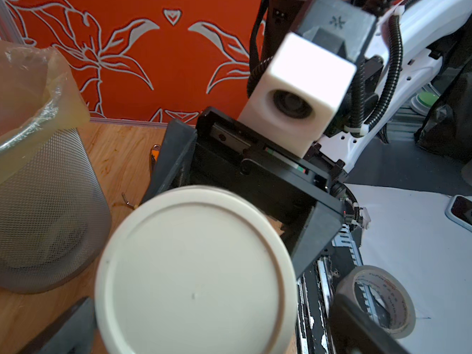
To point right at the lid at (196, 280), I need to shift 0.2 inches to the left and 0.7 inches up.
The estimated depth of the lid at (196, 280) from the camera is 3.3 inches.
